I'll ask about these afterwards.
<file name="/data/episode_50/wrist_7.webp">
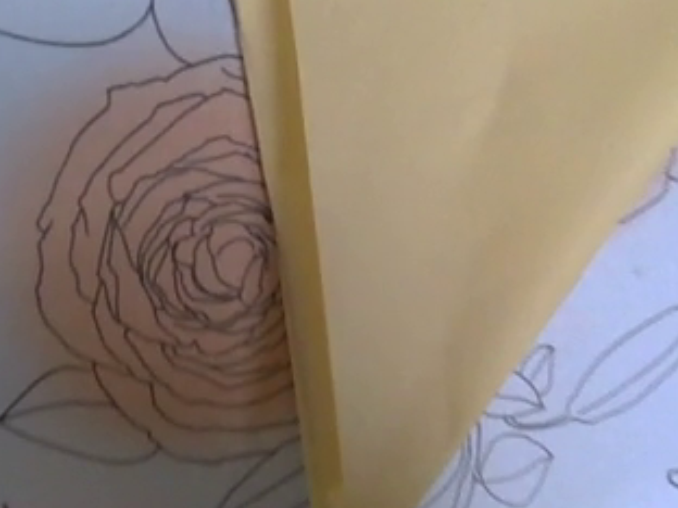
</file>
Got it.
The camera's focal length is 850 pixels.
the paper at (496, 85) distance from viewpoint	8.8 centimetres
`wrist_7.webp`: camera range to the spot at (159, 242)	8.2 centimetres
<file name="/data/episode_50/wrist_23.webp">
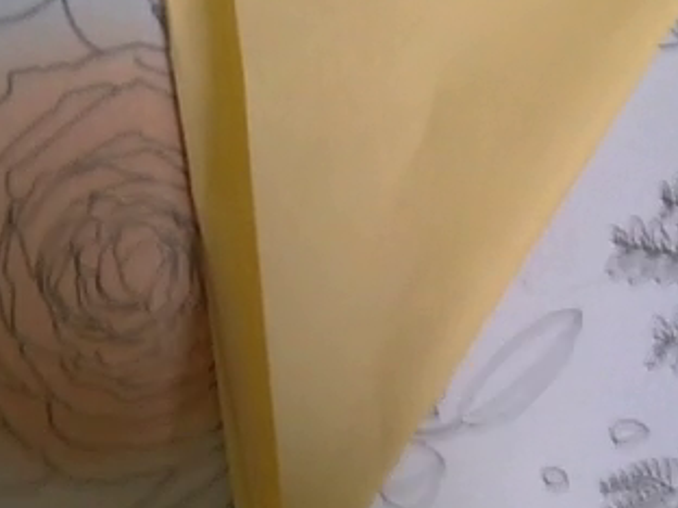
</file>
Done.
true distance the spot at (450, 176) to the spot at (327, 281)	1.7 centimetres
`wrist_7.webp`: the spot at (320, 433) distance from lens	9.0 centimetres
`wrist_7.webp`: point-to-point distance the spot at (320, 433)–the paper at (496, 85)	4.0 centimetres
